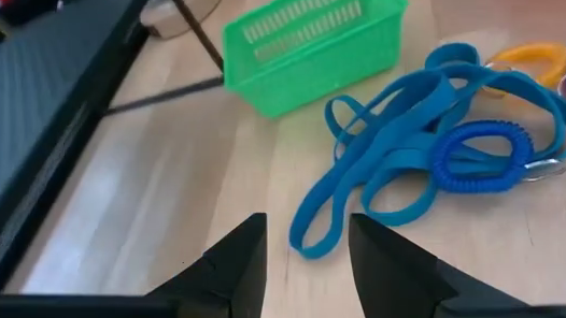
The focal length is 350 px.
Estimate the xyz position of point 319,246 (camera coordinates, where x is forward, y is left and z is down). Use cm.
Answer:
(28.8, -3.0, 7.3)

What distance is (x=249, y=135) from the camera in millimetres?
445

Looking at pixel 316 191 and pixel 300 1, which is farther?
pixel 300 1

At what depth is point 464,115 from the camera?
317 mm

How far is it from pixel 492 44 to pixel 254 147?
28.0cm

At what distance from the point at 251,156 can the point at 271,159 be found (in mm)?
29

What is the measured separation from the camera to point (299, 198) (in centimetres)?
34.9

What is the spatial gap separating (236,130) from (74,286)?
25.9 cm

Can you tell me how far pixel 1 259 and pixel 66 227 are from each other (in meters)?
0.085

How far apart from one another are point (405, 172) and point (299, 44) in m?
0.267

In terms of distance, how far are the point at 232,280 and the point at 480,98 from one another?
0.349m

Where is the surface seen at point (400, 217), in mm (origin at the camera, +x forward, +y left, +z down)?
(285, -96, 48)

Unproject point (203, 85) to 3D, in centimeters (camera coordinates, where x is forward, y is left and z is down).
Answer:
(56.9, 12.9, -12.0)

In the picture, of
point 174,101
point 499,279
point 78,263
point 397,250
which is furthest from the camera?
point 174,101

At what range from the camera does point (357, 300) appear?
265 millimetres

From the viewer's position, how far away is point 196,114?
524mm

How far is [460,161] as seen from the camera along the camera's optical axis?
0.281 metres

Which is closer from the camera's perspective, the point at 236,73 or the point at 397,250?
the point at 397,250

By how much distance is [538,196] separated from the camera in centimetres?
27.2

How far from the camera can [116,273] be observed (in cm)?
36.1

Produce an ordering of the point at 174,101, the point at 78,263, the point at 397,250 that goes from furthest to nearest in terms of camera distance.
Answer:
1. the point at 174,101
2. the point at 78,263
3. the point at 397,250

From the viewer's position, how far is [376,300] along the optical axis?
84mm

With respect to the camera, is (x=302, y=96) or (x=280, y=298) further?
(x=302, y=96)
